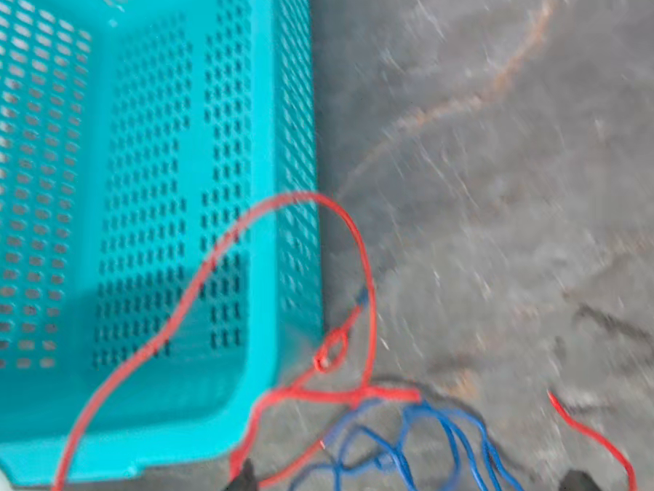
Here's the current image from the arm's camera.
Seen from the camera, of pixel (x=475, y=357) and pixel (x=653, y=375) the further one is pixel (x=475, y=357).
Pixel (x=9, y=391) appears at a camera distance of 34.5 cm.
Of pixel (x=476, y=23) and pixel (x=639, y=368), the more distant from the viewpoint is pixel (x=476, y=23).
The range from the camera to pixel (x=558, y=44) is 26.1 cm.
Pixel (x=47, y=439) appears at a camera distance of 23.0 cm.
